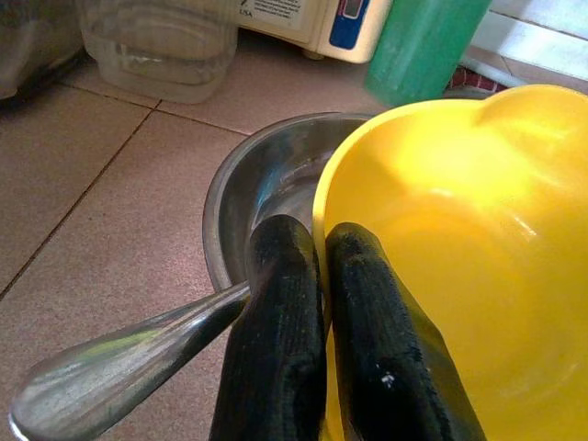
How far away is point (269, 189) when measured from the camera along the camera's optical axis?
0.572ft

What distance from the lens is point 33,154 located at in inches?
6.95

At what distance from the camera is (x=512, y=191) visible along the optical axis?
0.155 meters

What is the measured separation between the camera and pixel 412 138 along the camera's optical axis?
0.463 feet

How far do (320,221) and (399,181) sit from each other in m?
0.066

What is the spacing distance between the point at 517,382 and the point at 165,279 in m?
0.139

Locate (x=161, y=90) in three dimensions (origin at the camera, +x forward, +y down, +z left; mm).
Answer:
(223, -79, 83)

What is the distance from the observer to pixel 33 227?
15.2 centimetres

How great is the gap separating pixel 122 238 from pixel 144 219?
0.044 feet

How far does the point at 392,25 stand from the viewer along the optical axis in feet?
0.811

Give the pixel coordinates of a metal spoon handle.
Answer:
(111, 359)

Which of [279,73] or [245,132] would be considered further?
[279,73]

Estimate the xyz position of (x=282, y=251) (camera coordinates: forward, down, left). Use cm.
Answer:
(8.0, 0.7, 0.3)

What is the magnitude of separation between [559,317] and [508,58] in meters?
0.373

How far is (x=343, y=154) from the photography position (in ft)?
0.381

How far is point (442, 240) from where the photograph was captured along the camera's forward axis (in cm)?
15.7

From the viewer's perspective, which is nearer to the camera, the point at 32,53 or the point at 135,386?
the point at 135,386

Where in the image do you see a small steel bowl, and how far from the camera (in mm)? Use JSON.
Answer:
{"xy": [241, 188], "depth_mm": 158}

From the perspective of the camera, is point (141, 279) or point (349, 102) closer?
point (141, 279)
